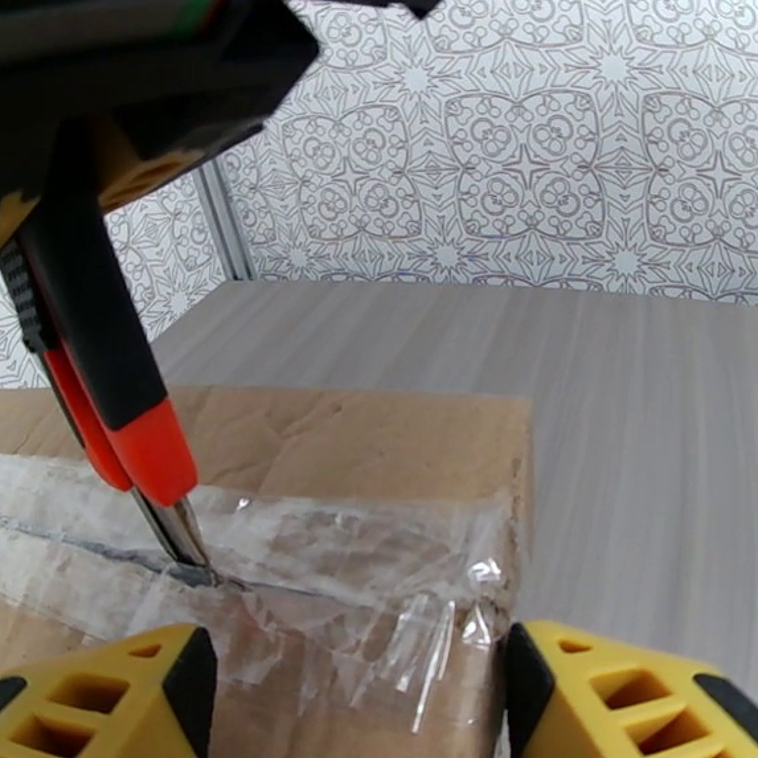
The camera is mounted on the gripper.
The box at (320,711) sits 15 mm from the gripper's fingertips.
